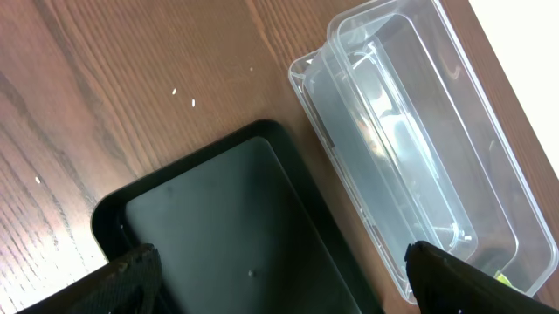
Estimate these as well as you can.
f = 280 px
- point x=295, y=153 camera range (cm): 31
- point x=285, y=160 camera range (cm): 31
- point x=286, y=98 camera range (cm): 33
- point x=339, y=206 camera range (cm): 33
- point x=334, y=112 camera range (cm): 30
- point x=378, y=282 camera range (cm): 34
